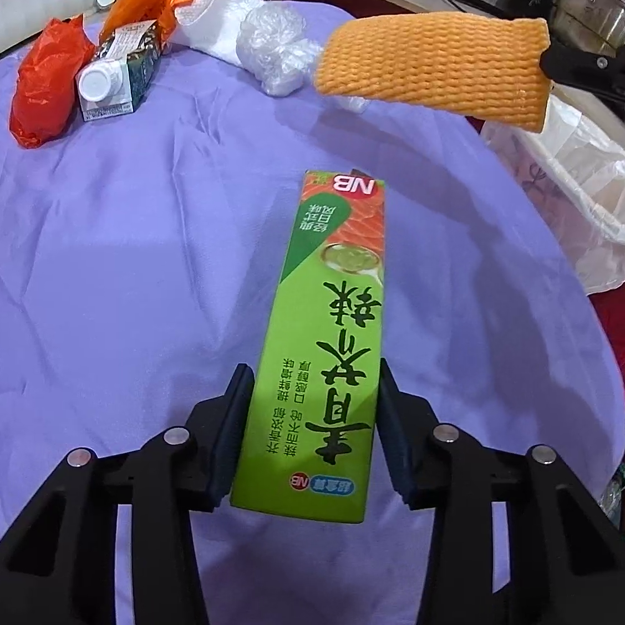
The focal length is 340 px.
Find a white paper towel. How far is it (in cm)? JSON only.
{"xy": [214, 27], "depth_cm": 25.7}
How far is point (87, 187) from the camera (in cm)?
17.3
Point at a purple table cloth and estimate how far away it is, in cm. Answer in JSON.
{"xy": [87, 282], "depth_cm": 14.5}
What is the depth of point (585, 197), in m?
0.216
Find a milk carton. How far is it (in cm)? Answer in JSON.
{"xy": [115, 77], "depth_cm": 18.2}
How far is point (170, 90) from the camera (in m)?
0.234
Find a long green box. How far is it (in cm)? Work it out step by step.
Pixel: (331, 343)
Edge pixels: (265, 336), (381, 354)
Size in pixels = √((381 − 265)² + (354 − 336)²) = 117 px
Actual size ≈ 3.9 cm
Depth = focal length × actual size / size in pixels = 340 × 3.9 / 117 = 11.3 cm
